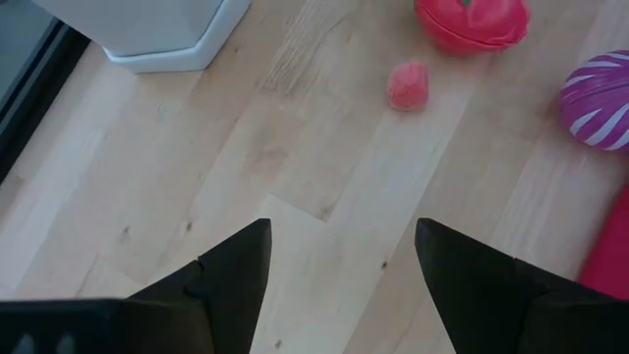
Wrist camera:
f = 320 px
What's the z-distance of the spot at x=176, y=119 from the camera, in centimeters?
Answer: The depth is 24.5 cm.
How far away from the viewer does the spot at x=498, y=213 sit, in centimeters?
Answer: It's roughly 19.5 cm from the lens.
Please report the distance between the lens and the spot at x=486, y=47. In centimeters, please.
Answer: Approximately 19.2 cm.
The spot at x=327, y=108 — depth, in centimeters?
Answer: The spot at x=327, y=108 sits about 22.6 cm away.
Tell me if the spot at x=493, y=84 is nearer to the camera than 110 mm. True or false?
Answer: False
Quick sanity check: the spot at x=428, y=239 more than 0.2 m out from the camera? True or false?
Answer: False
